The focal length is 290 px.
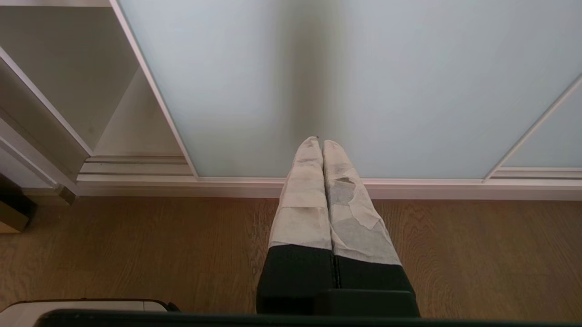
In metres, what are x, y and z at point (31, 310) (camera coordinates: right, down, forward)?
(-0.408, 0.228, 0.448)

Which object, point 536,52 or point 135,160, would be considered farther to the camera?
point 135,160

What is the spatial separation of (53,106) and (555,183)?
145.8 centimetres

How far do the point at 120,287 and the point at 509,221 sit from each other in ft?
3.723

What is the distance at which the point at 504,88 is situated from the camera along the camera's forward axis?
1.974ft

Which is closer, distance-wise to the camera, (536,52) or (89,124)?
(536,52)

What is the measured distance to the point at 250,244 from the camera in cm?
81.5

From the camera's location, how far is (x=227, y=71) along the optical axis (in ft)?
1.820

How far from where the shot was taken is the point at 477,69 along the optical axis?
0.561m

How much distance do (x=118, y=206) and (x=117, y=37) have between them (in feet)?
1.894

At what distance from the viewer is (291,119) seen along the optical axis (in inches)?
25.98

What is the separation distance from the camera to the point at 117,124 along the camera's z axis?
964mm

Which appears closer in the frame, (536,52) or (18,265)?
(536,52)

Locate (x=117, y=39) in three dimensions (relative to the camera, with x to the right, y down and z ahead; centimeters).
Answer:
(-60.1, -42.3, 98.5)

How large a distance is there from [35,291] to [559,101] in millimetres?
1317

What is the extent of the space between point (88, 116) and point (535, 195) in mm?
1417

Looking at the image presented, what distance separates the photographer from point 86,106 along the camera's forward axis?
860 mm

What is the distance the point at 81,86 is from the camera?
838 millimetres

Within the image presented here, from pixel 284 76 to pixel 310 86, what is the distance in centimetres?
5.7

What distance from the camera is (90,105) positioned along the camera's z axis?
87.2 centimetres

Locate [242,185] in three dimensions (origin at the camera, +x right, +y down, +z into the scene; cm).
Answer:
(-15.0, 6.2, 86.0)
